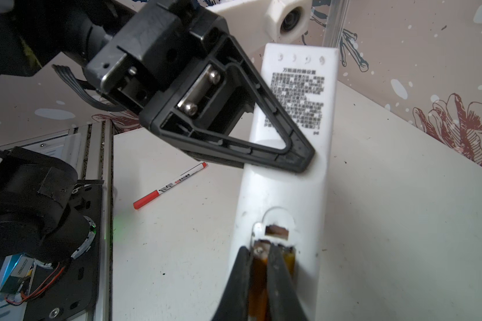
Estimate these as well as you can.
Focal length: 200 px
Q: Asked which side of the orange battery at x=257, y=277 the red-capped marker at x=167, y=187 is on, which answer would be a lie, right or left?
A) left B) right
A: B)
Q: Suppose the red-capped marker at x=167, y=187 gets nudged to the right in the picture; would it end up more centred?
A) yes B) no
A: A)
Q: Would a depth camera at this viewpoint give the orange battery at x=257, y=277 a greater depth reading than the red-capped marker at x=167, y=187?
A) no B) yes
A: A)
